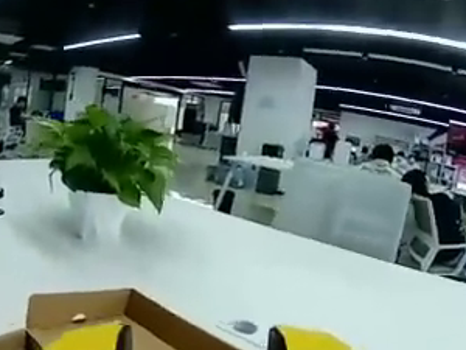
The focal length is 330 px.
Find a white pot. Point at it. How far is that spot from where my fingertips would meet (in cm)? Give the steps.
Where the fingertips would meet: pixel (217, 316), depth ≈ 12.8 cm
White pot: pixel (98, 218), depth ≈ 75.4 cm
Ahead = object depth - fingertip depth = 75.4 - 12.8 = 62.6 cm
Right of the fingertips ≈ -22.9 cm
Down from the fingertips ≈ 3.1 cm
Total distance = √(ahead² + right² + down²) = √(62.6² + (-22.9)² + 3.1²) = 66.7 cm
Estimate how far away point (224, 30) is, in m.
4.094
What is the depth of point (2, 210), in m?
0.845
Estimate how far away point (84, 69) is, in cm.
504.7
